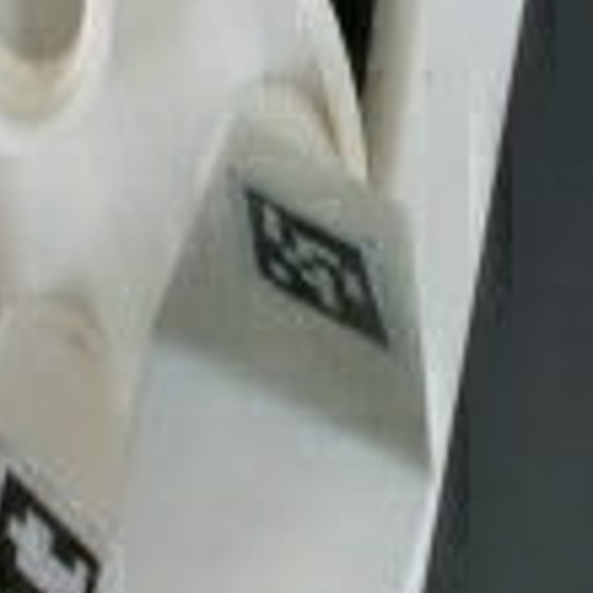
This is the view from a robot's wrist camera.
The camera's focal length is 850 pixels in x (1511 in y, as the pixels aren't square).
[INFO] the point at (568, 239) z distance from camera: 8.4 inches.
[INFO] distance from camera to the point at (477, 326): 8.5 inches.
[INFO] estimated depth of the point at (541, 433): 8.9 inches.
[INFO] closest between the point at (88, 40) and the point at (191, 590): The point at (191, 590).
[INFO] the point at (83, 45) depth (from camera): 6.3 inches.
